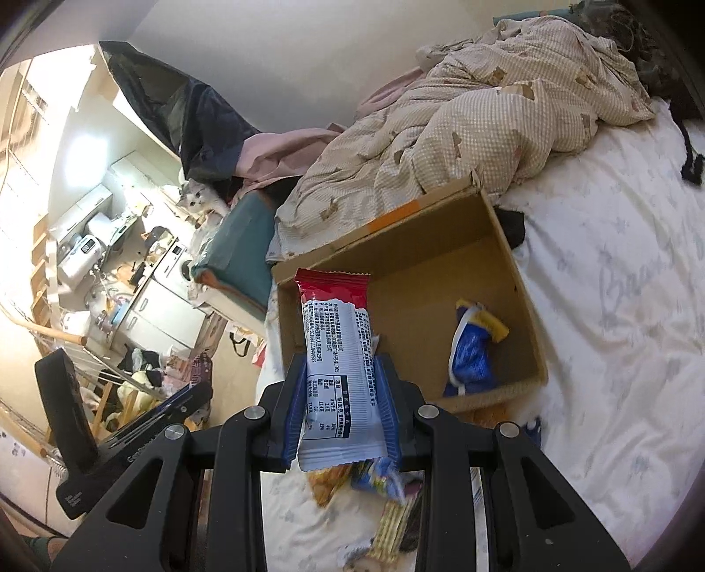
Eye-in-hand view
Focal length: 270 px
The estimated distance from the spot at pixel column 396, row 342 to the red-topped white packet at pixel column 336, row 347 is 24.4 cm.
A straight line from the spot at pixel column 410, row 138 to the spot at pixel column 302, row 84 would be 121.3 cm long.
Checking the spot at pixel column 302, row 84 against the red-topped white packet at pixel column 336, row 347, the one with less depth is the red-topped white packet at pixel column 336, row 347.
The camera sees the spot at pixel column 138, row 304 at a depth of 210.8 cm.
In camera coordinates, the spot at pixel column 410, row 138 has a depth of 50.8 cm.
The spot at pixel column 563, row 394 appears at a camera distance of 18.7 cm.
